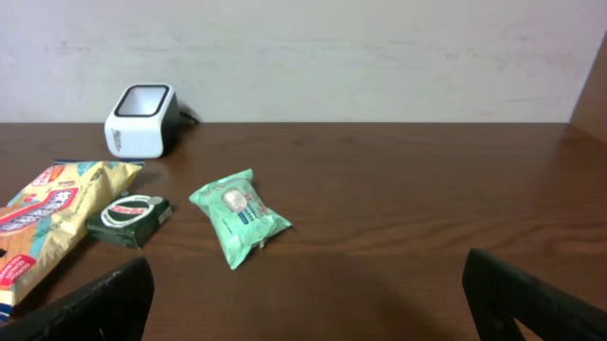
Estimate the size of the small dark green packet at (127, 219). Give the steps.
Real size ≈ 7.0 cm
Endpoints: (93, 215), (160, 224)
Size in the image = √((160 - 93)² + (224 - 215)²) = 68 px
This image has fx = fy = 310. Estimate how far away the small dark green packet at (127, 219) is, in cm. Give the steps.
Depth = focal length · real size / size in the image = 310 · 7.0 / 68 = 31.9 cm
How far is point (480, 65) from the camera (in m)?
0.562
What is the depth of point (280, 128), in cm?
58.8
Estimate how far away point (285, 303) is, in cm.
26.7
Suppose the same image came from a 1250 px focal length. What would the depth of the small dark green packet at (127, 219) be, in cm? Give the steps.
Depth = focal length · real size / size in the image = 1250 · 7.0 / 68 = 128.7 cm
